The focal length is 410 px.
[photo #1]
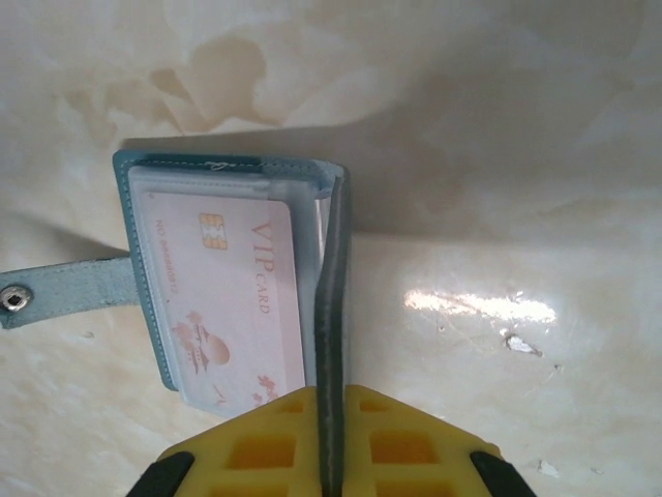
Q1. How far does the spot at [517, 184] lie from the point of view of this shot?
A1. 11.5 cm

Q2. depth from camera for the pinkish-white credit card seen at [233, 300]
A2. 13.2 cm

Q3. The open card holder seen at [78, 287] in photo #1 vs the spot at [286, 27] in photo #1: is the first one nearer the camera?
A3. Nope

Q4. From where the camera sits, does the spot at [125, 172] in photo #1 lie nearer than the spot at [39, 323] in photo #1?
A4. Yep

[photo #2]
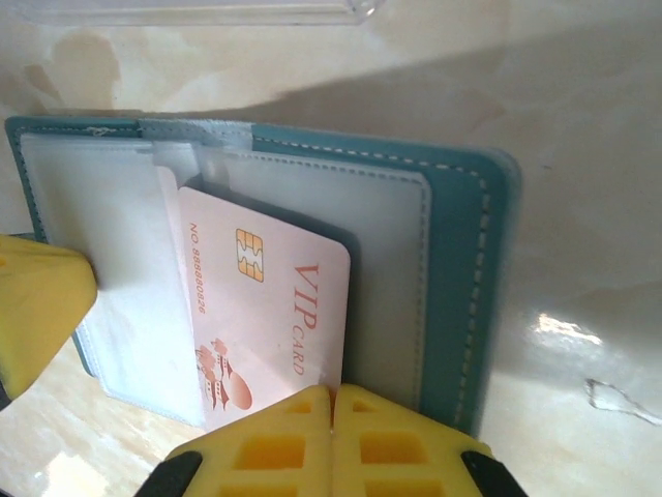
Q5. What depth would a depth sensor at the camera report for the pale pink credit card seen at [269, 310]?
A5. 9.6 cm

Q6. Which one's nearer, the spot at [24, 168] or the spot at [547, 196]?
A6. The spot at [547, 196]

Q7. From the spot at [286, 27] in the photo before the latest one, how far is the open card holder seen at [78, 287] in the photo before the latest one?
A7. 12.4 cm

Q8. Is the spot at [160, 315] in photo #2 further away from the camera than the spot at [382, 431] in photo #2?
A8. Yep

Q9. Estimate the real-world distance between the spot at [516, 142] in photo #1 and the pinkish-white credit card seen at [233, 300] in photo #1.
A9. 9.7 cm

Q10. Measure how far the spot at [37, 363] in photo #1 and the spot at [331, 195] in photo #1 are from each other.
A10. 18.4 cm

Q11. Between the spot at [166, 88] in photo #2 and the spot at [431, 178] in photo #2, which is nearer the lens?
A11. The spot at [431, 178] in photo #2

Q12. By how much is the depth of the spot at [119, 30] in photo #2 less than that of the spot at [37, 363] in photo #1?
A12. 9.7 cm

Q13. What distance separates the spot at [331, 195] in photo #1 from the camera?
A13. 11.6 cm

